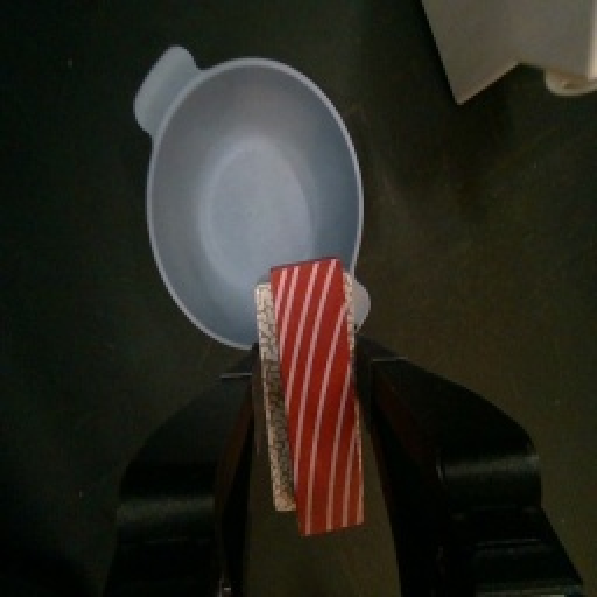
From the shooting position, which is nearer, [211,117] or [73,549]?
[211,117]

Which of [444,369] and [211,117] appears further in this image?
[444,369]

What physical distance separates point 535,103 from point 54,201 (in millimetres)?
311

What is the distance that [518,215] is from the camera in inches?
9.36

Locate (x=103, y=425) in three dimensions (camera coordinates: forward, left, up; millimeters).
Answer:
(250, 135, -64)

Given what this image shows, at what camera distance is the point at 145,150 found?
0.232 meters

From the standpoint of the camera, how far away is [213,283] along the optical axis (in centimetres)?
22.8

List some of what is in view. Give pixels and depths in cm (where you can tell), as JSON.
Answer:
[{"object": "pale blue round bowl", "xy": [253, 197], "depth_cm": 23.1}, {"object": "salmon sushi", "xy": [311, 392]}]

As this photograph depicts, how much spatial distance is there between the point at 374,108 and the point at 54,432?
0.887 feet

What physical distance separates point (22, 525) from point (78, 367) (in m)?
0.101

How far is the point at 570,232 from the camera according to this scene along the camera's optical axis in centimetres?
24.0

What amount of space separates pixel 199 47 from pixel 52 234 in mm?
132

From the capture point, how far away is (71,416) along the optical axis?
250 mm

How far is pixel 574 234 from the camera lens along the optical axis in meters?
0.240

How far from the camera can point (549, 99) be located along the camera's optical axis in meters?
0.229

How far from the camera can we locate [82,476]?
0.835 ft

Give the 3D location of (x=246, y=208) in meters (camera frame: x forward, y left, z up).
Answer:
(0.231, 0.034, 0.044)
